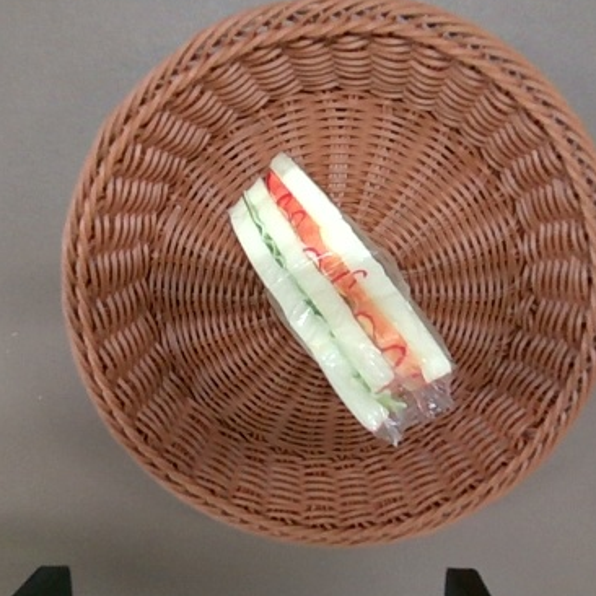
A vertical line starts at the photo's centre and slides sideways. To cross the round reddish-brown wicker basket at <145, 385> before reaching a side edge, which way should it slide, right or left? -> left
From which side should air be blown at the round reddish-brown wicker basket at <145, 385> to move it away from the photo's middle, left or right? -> right
